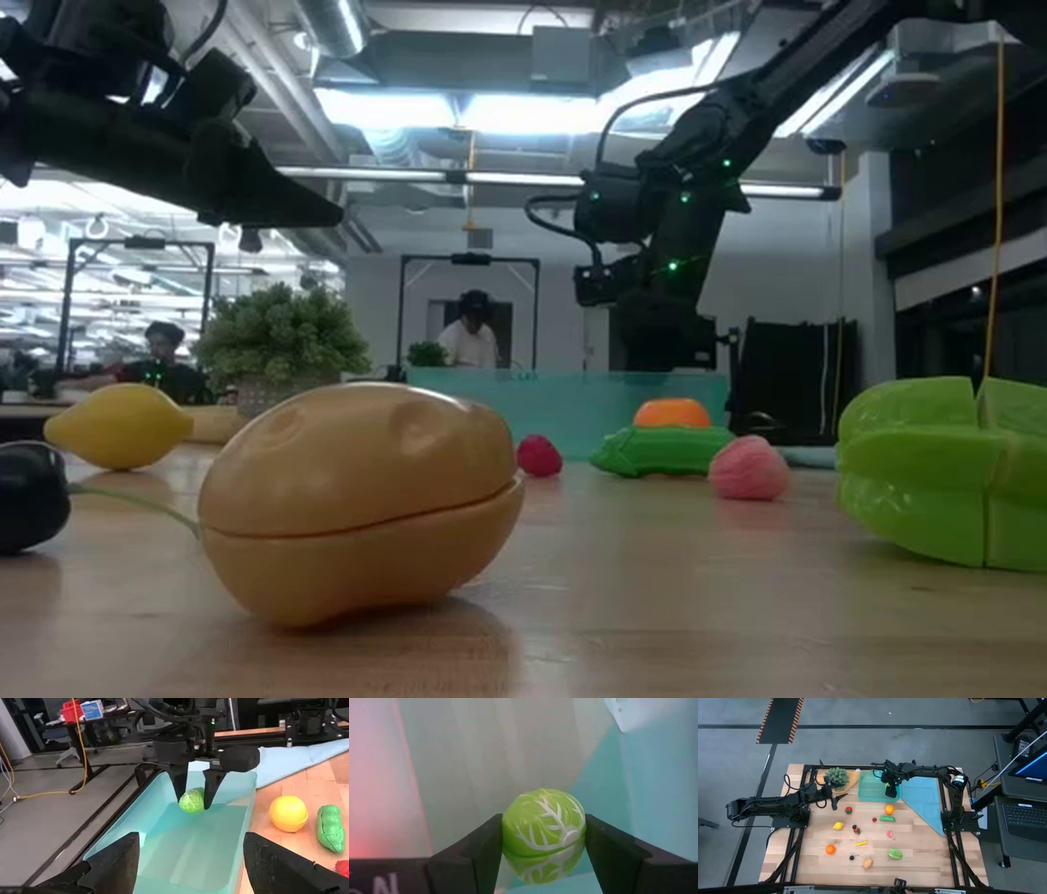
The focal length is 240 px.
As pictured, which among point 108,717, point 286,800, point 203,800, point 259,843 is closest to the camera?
point 259,843

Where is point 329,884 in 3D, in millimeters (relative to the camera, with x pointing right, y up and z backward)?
(40, -23, -60)

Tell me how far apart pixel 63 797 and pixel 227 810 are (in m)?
2.633

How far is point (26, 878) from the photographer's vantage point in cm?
163.2

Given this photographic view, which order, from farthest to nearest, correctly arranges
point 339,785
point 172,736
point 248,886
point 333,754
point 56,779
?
point 56,779
point 333,754
point 339,785
point 172,736
point 248,886

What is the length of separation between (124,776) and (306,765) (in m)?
2.492

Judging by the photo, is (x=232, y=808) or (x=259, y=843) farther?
(x=232, y=808)

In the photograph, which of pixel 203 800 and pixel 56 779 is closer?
pixel 203 800

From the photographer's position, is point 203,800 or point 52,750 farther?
point 52,750

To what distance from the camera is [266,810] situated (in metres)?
0.416

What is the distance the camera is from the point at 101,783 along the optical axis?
2.818 meters

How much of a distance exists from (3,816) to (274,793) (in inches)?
117.89

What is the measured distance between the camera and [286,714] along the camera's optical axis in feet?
2.897

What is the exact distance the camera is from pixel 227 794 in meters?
0.445

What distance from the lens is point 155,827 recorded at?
0.433 meters

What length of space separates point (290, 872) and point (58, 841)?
2164 millimetres

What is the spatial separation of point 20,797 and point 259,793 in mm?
3242

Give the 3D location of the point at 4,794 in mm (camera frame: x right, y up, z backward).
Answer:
(-2322, 24, -3162)

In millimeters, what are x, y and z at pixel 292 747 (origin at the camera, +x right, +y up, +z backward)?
(298, 122, -602)

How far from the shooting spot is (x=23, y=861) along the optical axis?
5.915 feet

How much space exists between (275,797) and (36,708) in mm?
4541

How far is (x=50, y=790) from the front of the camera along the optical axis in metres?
2.937

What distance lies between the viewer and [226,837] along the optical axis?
375 millimetres
